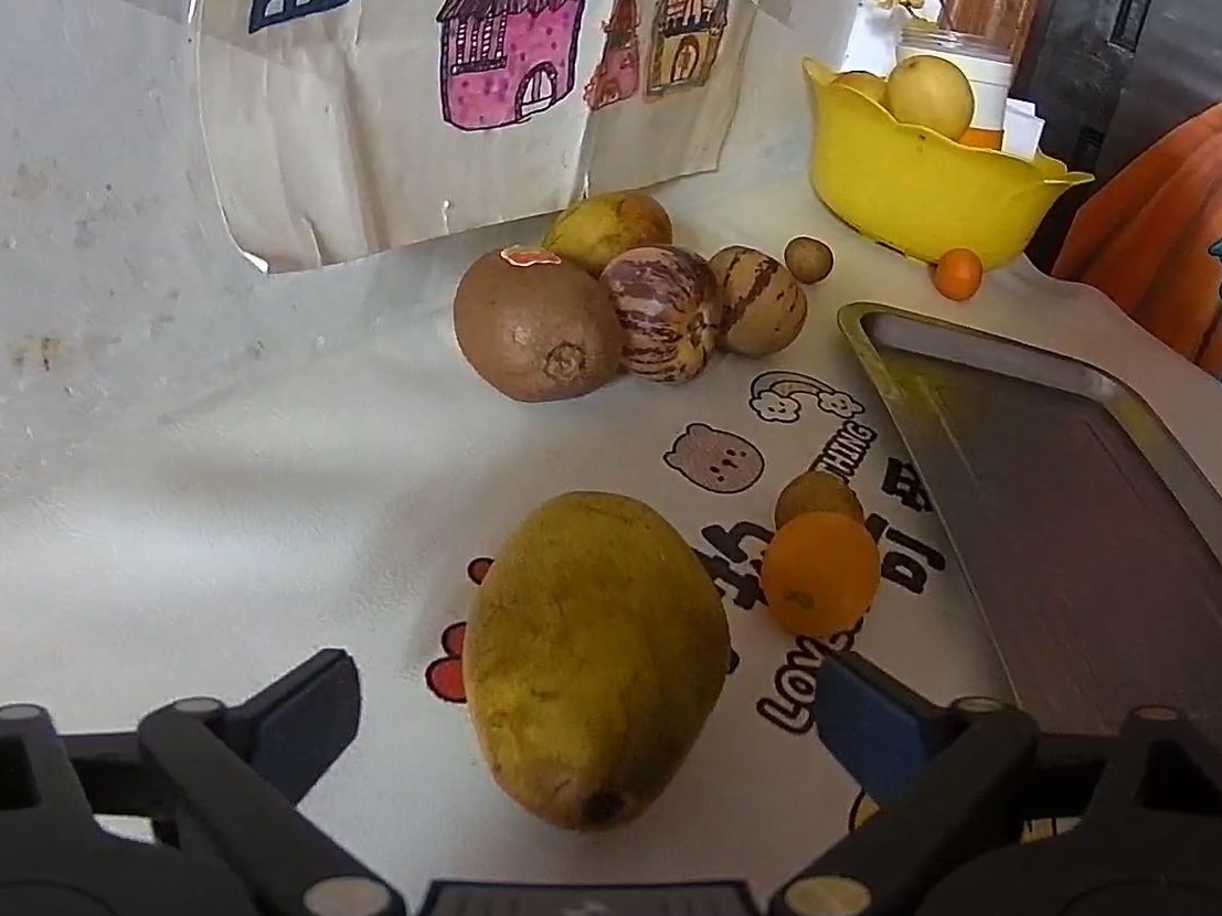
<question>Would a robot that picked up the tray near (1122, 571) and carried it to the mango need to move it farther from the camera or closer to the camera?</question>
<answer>closer</answer>
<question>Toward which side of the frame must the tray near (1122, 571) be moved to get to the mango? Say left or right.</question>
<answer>left</answer>
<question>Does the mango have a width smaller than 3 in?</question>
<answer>yes</answer>
